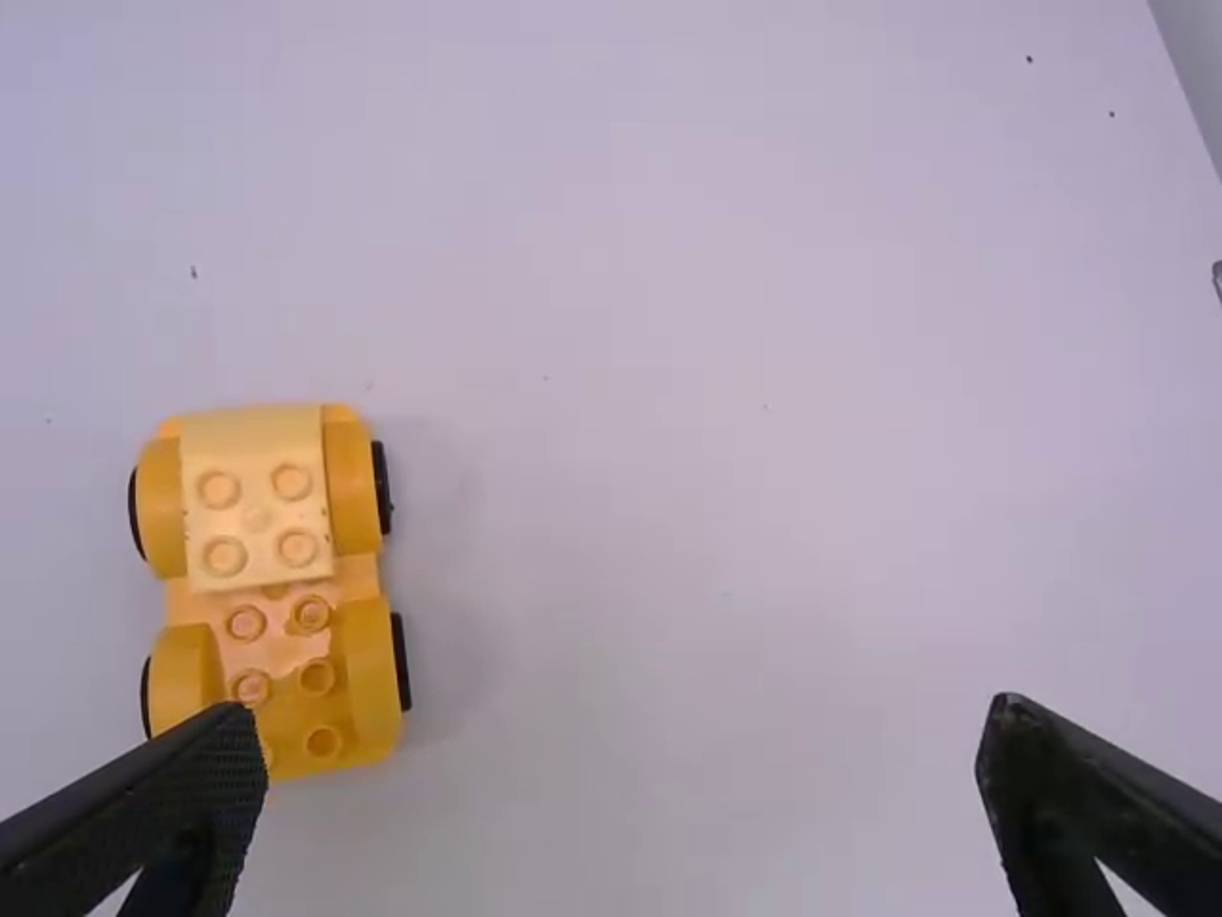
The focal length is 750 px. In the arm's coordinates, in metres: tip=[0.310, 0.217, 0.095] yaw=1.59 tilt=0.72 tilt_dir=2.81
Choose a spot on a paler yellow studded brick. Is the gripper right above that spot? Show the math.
Paler yellow studded brick: at (258, 501)
Spot straight below the gripper: (493, 681)
Offset right in the picture ~ -0.061 m
Offset up in the picture ~ 0.044 m
Picture right, in the arm's axes = (cos(yaw), sin(yaw)) = (cos(1.59), sin(1.59)) = (-0.019, 1.000)
Picture up, in the arm's axes = (-sin(yaw), cos(yaw)) = (-1.000, -0.019)
Move = offset right * picture right + offset up * picture up = -0.061 * (-0.019, 1.000) + 0.044 * (-1.000, -0.019) = (-0.043, -0.062) m
Goal = tip + move = (0.310, 0.217) + (-0.043, -0.062) = (0.267, 0.155) m
Length of the move = sqrt((-0.043)**2 + (-0.062)**2) = 0.075 m
Lined up (within 0.02 m)? 0.075 >= 0.02, so no
